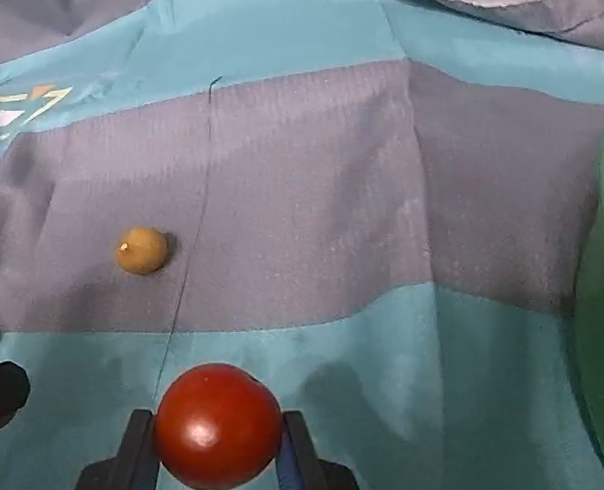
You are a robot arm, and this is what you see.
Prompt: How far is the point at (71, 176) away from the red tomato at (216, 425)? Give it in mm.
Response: The straight-line distance between the point at (71, 176) and the red tomato at (216, 425) is 267 millimetres.

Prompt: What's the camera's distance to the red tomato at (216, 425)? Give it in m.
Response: The distance between the lens and the red tomato at (216, 425) is 0.097 metres.

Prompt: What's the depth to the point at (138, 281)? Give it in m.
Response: The point at (138, 281) sits 0.240 metres from the camera.

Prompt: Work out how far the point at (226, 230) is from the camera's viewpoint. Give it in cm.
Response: From the lens, the point at (226, 230) is about 24.9 centimetres away.

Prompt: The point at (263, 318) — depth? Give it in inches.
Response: The camera sees the point at (263, 318) at a depth of 8.3 inches.

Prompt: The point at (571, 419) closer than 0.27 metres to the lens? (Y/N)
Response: Y.

